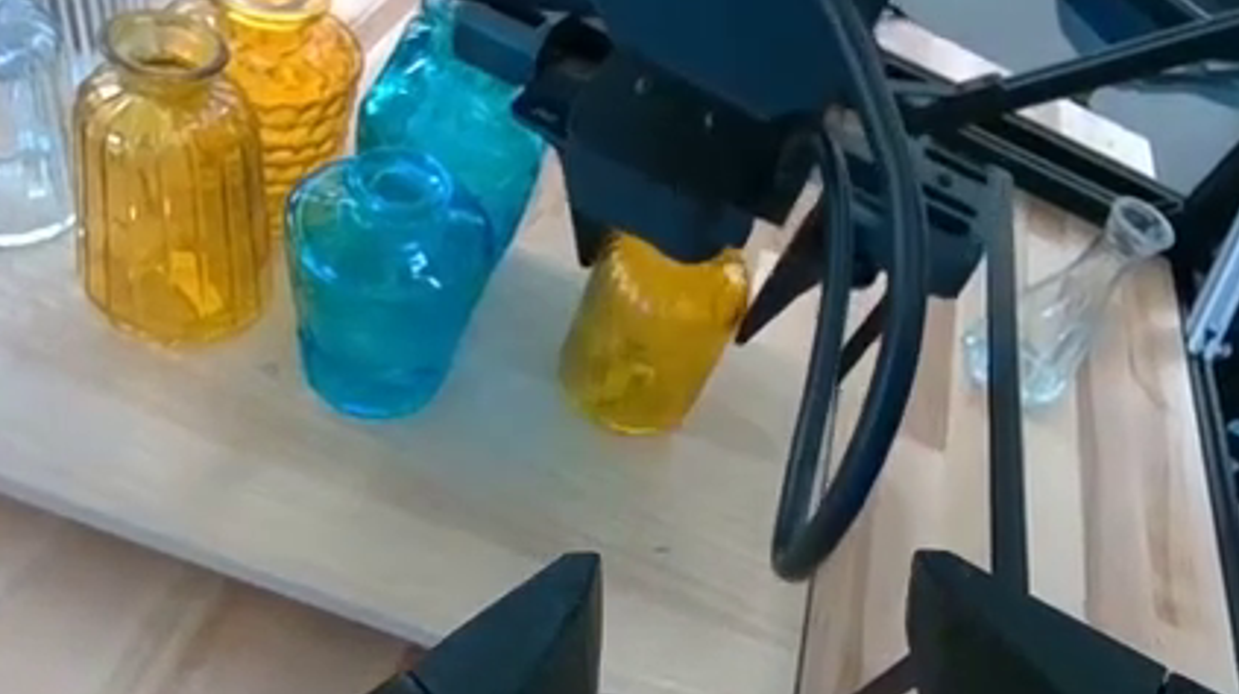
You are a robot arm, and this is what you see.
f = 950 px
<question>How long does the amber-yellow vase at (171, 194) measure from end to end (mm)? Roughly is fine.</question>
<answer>The estimated length of the amber-yellow vase at (171, 194) is 115 millimetres.</answer>
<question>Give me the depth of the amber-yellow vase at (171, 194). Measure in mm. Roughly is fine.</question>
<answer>The estimated depth of the amber-yellow vase at (171, 194) from the camera is 309 millimetres.</answer>
